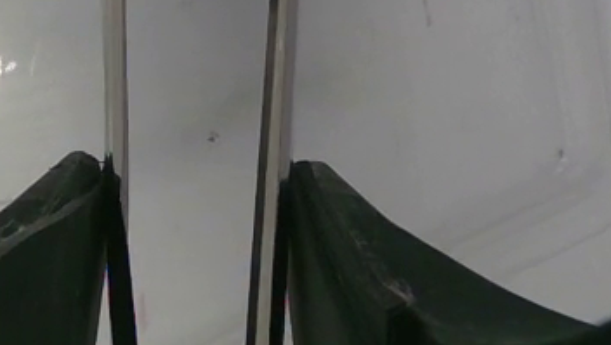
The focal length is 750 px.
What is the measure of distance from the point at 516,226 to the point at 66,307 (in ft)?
0.79

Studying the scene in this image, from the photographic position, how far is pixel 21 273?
8.4 centimetres

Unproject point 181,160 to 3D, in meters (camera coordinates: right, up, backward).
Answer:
(-0.042, 0.004, -0.248)

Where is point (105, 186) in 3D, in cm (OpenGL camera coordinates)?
(-3.6, -0.3, -13.3)

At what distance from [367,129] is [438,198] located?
0.04m

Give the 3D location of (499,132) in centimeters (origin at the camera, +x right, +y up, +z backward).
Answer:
(7.0, 1.6, -28.9)

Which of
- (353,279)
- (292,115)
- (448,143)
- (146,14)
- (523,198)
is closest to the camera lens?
(353,279)

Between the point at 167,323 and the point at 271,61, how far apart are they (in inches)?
4.14

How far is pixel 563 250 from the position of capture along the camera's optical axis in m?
0.33

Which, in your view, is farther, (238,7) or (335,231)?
(238,7)

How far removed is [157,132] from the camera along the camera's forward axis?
24.0 cm

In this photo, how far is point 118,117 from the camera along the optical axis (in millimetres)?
233

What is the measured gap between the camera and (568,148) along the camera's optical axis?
30.4cm

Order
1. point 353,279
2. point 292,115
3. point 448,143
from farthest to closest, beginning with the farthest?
point 448,143 > point 292,115 > point 353,279

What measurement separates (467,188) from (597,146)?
0.06 m

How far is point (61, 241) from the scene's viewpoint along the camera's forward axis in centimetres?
9.8

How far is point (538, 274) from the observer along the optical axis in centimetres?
33.2

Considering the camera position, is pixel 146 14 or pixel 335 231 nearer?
pixel 335 231

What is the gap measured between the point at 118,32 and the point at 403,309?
16.9 cm

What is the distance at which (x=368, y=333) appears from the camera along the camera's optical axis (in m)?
0.08

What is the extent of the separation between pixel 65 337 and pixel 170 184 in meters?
0.15

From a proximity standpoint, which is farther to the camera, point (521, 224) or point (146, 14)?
point (521, 224)

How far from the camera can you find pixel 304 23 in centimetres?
24.0
